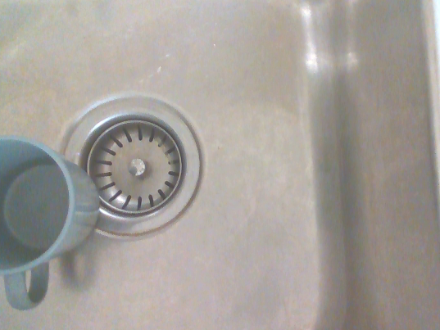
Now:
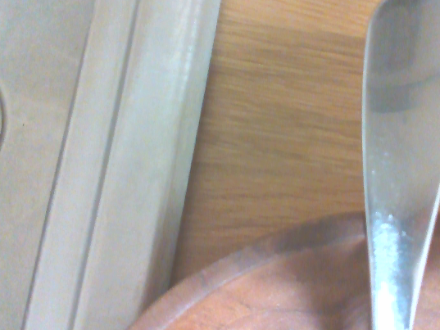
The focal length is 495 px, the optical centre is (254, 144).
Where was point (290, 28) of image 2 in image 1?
out of view
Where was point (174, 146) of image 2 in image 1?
out of view
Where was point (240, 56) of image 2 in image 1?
out of view
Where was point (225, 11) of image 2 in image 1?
out of view
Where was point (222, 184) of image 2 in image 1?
out of view
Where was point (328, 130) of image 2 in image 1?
out of view
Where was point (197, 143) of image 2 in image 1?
out of view
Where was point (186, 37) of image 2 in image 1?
out of view
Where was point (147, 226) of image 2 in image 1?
out of view
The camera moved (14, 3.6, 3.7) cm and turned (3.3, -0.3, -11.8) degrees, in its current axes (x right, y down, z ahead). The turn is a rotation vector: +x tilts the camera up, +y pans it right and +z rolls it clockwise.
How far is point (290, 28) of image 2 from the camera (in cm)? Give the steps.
Same point in image 1: out of view, so can't triangulate
Depth by eye ≈ 17.3 cm
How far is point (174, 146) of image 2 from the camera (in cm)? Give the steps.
Same point in image 1: out of view, so can't triangulate
Depth by eye ≈ 16.4 cm
